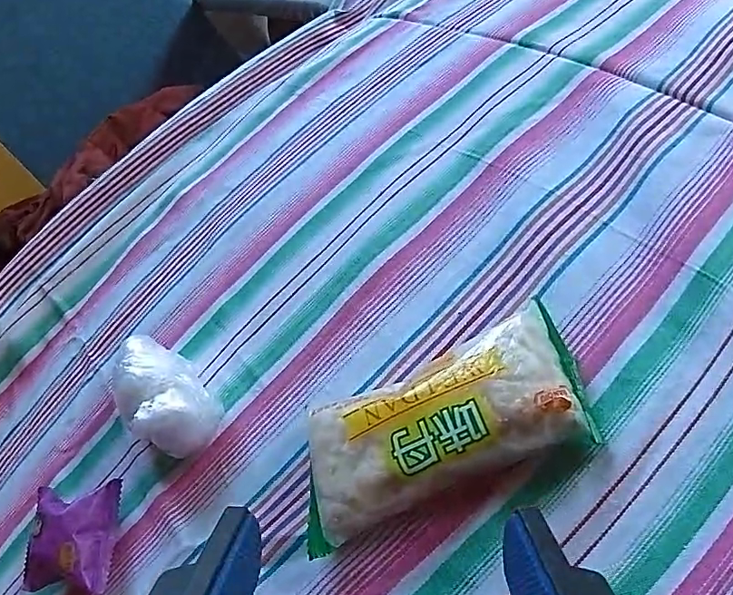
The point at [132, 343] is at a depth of 25.0 centimetres.
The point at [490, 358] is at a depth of 18.0 centimetres.
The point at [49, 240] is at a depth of 38.9 centimetres.
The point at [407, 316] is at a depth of 23.5 centimetres.
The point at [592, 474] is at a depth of 16.3 centimetres.
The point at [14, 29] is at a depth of 65.8 centimetres.
